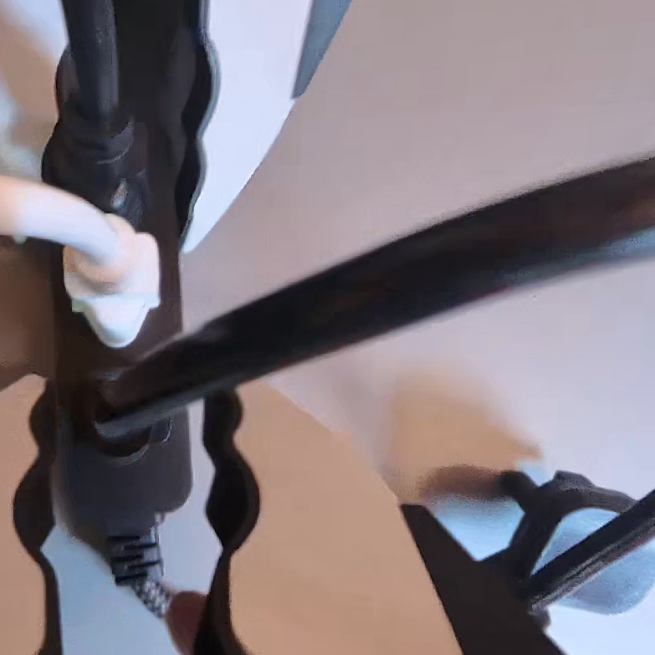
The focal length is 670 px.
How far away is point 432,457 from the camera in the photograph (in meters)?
0.238

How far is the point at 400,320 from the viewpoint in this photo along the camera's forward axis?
0.071 m

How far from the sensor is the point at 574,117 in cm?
26.2

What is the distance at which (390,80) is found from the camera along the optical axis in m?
0.246

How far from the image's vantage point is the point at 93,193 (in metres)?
0.161

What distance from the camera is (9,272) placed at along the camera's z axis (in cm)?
20.4

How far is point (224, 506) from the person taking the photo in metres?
0.106

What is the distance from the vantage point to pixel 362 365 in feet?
0.769

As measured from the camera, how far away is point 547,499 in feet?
0.687
